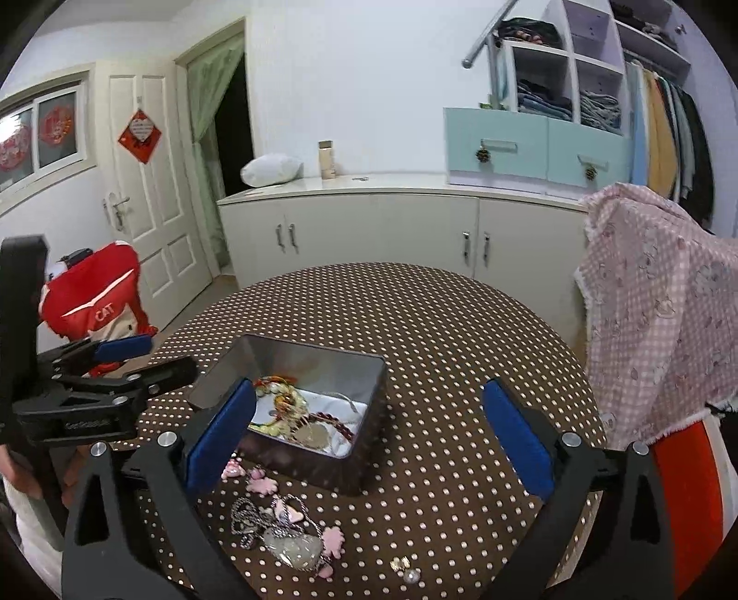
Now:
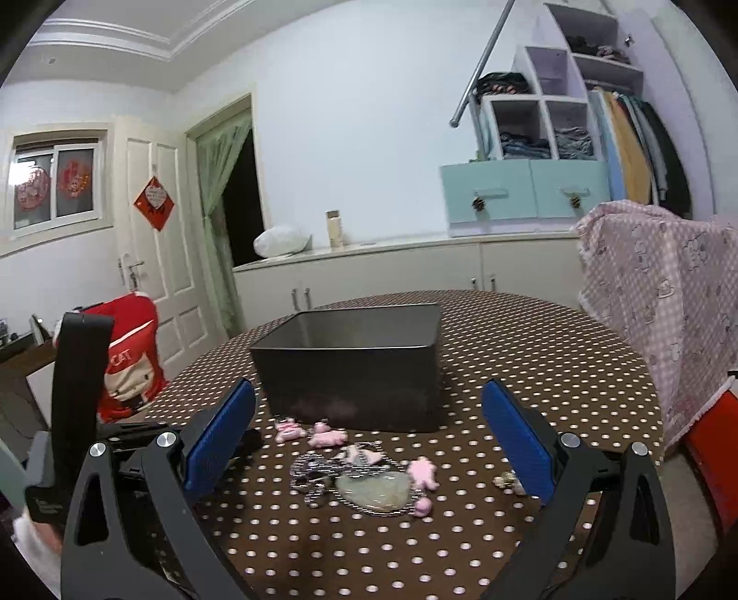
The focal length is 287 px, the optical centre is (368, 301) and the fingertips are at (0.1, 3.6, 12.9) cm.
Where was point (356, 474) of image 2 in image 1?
[279, 532]
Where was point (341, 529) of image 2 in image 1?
[266, 571]
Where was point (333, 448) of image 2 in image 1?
[265, 496]
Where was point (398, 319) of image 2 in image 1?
[343, 366]
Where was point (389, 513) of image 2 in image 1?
[301, 569]
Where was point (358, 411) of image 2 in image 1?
[291, 461]
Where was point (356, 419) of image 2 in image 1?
[288, 468]
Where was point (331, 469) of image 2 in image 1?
[261, 520]
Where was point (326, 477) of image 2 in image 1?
[256, 527]
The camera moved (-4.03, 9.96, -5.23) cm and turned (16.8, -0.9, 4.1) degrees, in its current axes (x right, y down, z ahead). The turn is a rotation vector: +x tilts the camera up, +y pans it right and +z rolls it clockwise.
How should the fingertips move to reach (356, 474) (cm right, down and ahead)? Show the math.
In image 1: (279, 532)
Lens distortion: too large to triangulate
Estimated depth ≈ 14.4 cm
Right of the camera ≈ -0.7 cm
Down from the camera ≈ 10.0 cm
Offset = (right, down, depth) - fingertips = (-0.7, 10.0, 14.4) - (0.1, 3.6, 12.9) = (-0.8, 6.4, 1.5) cm
Between the fingers? no
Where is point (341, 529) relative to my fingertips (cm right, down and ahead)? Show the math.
In image 1: (266, 571)
Lens distortion: too large to triangulate
Estimated depth ≈ 11.3 cm
Right of the camera ≈ -1.4 cm
Down from the camera ≈ 11.8 cm
Offset = (right, down, depth) - fingertips = (-1.4, 11.8, 11.3) - (0.1, 3.6, 12.9) = (-1.5, 8.2, -1.6) cm
Between the fingers? no
